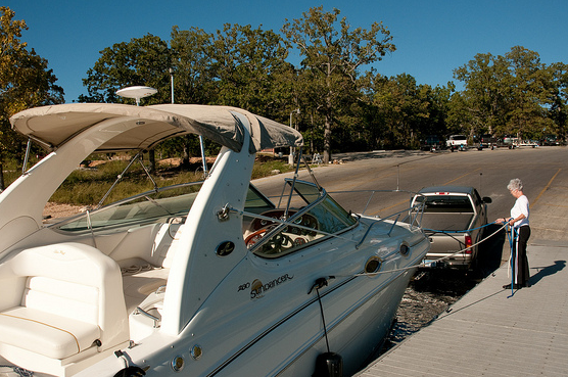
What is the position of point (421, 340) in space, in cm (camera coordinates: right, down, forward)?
(150, 167, 479)

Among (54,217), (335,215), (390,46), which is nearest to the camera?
(335,215)

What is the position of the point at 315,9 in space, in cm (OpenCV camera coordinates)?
(250, -1436, 3580)

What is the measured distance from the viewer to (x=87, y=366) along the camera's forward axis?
312 centimetres

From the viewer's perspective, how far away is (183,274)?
2779mm

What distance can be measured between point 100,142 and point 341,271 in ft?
8.77

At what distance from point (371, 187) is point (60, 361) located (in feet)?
67.3

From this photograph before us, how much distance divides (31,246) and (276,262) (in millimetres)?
2402

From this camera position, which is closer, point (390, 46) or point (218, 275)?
point (218, 275)

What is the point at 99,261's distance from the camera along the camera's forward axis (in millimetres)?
3274

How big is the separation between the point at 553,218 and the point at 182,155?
83.5 feet

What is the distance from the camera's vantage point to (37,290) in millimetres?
3766

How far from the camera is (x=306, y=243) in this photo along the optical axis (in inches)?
160

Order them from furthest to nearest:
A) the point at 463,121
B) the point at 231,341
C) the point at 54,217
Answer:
1. the point at 463,121
2. the point at 54,217
3. the point at 231,341

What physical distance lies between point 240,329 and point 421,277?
19.9 feet

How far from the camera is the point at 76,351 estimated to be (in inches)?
120

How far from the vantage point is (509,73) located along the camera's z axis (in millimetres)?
63408

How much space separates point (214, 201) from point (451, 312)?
13.3 ft

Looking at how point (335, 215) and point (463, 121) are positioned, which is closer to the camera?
point (335, 215)

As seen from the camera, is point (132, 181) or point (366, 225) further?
point (132, 181)

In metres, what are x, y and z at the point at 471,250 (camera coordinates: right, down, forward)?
(3.24, 1.08, 7.62)

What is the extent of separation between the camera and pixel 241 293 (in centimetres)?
313

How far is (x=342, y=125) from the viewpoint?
131 feet
